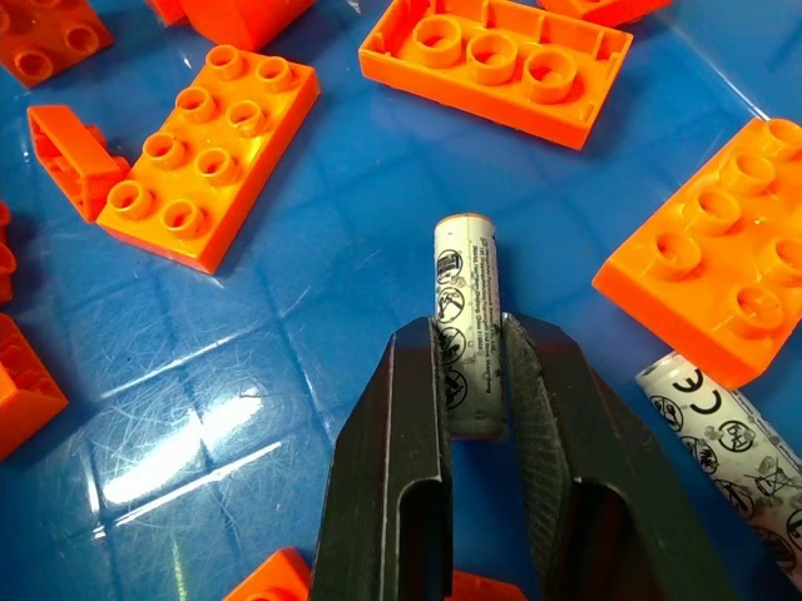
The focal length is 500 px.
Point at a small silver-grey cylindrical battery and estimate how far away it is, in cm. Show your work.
Position in the image: (466, 268)
Opposite edges: (438, 328), (500, 325)
Size in the image = sqrt((500 - 438)^2 + (328 - 325)^2) = 62 px
True size: about 1.2 cm
Depth = focal length * true size / size in the image = 500 * 1.2 / 62 = 9.7 cm
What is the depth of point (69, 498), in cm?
10.3
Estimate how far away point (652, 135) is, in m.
0.12
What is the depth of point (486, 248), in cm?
10.7
